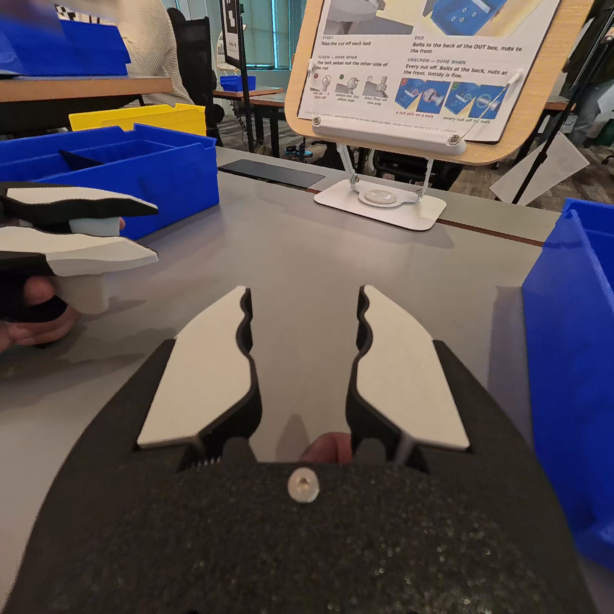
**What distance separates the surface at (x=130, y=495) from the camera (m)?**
About 0.051 meters from the camera.

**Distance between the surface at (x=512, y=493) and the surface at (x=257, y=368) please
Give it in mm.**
Around 193 millimeters.

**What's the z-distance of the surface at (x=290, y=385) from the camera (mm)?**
Close to 214 millimeters.

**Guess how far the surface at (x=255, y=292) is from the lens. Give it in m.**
Somewhere near 0.300 meters.

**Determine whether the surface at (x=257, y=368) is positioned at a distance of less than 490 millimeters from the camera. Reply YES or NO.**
YES

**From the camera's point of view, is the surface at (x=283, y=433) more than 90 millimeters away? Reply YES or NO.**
YES

